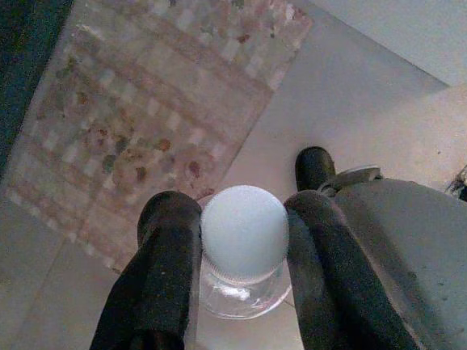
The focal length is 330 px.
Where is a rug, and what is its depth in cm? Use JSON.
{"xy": [161, 86], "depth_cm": 62.9}
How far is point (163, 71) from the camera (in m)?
0.623
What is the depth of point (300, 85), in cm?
59.3
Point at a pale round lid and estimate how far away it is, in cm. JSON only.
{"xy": [244, 224], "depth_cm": 9.5}
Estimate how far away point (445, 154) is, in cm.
58.0
